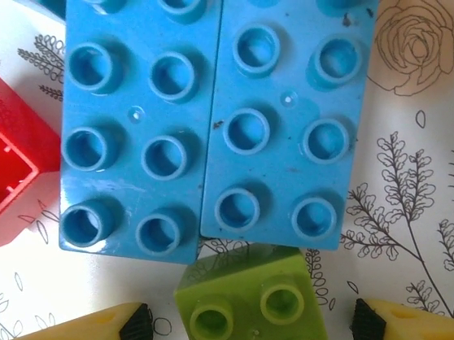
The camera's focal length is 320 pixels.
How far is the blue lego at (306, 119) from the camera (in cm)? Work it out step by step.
True size ≈ 3.1 cm
Edge pixels: (212, 109), (357, 125)
Apparent size = √((357 - 212)² + (125 - 109)²) = 146 px
Distance = focal length × true size / apparent size = 320 × 3.1 / 146 = 6.8 cm
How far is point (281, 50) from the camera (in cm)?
6.5
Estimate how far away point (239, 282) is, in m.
0.072
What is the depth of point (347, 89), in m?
0.066
